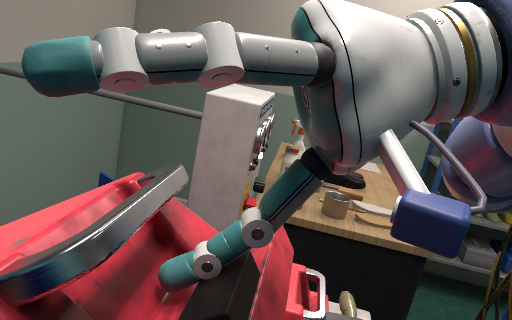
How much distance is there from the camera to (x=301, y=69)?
17.3 centimetres

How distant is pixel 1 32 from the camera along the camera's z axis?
1.933 m

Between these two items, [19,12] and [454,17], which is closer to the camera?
[454,17]

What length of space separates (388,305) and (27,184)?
1.975 metres

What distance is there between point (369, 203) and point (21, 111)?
1.775 metres

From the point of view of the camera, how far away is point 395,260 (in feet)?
4.997

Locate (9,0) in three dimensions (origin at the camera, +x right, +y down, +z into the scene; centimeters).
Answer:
(-111.1, -71.9, 193.5)

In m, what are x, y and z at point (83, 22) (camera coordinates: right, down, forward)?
(-1.028, -0.819, 2.560)

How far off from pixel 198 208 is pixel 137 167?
2.661m

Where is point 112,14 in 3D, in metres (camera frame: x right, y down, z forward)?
(-0.961, -0.975, 2.878)

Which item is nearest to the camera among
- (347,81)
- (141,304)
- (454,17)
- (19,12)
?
(347,81)

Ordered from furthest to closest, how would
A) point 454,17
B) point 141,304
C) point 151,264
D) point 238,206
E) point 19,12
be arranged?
point 19,12 > point 238,206 > point 151,264 > point 141,304 > point 454,17

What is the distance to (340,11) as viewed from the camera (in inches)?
7.71

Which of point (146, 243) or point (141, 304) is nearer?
point (141, 304)

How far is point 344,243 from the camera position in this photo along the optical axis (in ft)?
5.040

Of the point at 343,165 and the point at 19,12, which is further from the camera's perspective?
the point at 19,12

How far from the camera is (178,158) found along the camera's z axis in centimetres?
342.2

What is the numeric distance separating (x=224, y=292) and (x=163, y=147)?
10.781ft

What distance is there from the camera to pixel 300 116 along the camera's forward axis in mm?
242

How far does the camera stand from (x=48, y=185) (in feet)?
8.518

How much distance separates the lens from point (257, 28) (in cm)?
310.1

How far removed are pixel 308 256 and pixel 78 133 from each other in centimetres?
190.2

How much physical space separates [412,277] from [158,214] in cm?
144.4
